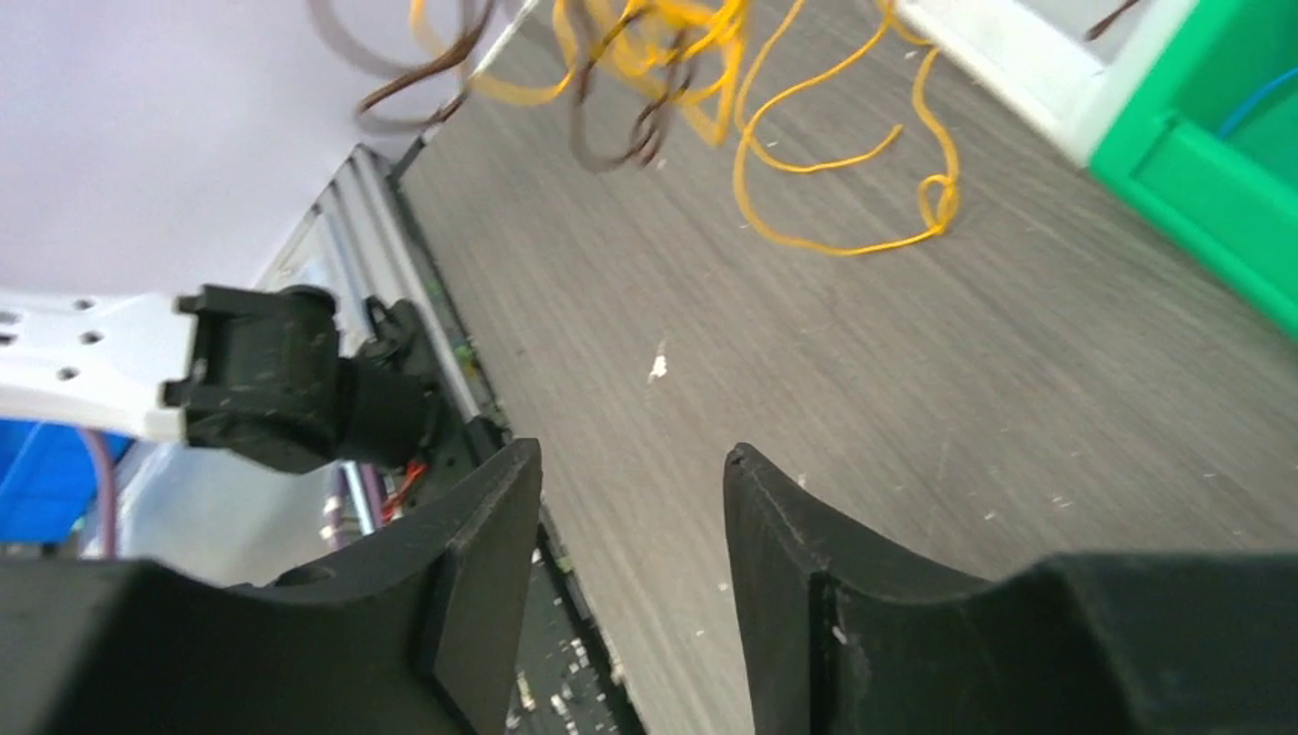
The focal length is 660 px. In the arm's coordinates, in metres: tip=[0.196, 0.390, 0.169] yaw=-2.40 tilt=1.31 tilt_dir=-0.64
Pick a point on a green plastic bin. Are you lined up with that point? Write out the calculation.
Green plastic bin: at (1205, 176)
Spot straight below the gripper: (849, 536)
Offset right in the image ≈ 0.132 m
Offset up in the image ≈ 0.086 m
Image right, in the arm's axes = (cos(yaw), sin(yaw)) = (cos(-2.40), sin(-2.40)) = (-0.737, -0.675)
Image up, in the arm's axes = (-sin(yaw), cos(yaw)) = (0.675, -0.737)
Move = offset right × image right + offset up × image up = 0.132 × (-0.737, -0.675) + 0.086 × (0.675, -0.737) = (-0.039, -0.152) m
New position = tip + move = (0.196, 0.390) + (-0.039, -0.152) = (0.157, 0.238) m
Length of the move = √((-0.039)² + (-0.152)²) = 0.157 m
Lined up (within 0.02 m)? 0.157 ≥ 0.02, so no
